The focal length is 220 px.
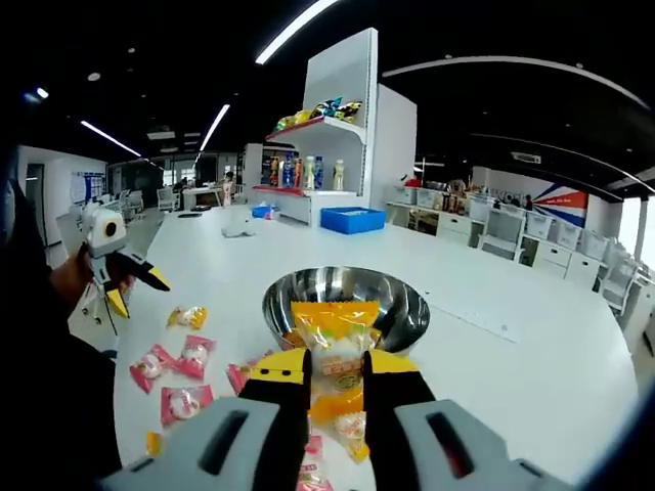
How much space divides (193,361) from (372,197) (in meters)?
2.758

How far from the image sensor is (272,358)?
88 mm

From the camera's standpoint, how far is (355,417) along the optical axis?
0.161 m

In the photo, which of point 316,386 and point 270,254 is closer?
point 316,386

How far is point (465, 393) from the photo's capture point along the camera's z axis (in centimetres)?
19.2

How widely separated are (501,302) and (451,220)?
1925mm

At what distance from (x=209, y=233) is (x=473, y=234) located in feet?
7.589

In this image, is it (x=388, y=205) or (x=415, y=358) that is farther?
(x=388, y=205)

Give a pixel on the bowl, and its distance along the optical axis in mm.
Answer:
[406, 315], 263 mm

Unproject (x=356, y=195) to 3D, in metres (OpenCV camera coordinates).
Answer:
(0.109, -0.276, 1.160)

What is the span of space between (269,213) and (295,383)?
1138mm

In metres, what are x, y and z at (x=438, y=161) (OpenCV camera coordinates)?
(3.052, -2.558, 5.626)

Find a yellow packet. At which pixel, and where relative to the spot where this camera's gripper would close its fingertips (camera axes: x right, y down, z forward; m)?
(335, 332), offset (-0.012, -0.009, -0.018)

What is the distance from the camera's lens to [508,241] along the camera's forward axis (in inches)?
64.28

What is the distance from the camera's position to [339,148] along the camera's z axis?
1190 millimetres

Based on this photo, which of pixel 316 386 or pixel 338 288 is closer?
pixel 316 386

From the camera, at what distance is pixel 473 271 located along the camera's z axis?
585 mm

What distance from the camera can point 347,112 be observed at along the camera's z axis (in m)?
1.029

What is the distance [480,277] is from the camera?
0.539m
